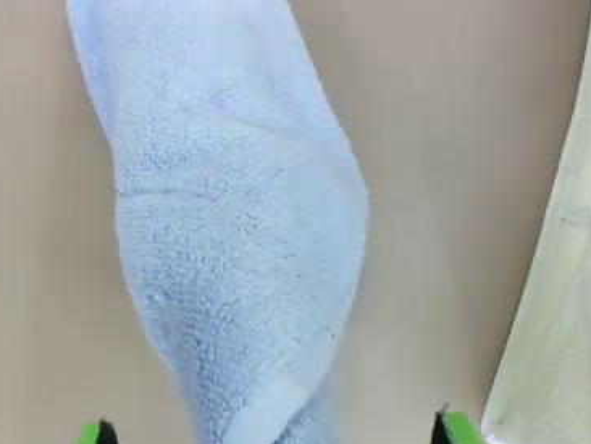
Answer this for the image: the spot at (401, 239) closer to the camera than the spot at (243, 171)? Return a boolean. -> false
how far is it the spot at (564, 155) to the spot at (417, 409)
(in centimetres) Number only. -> 15.7
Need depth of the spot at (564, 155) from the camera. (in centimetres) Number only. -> 28.7
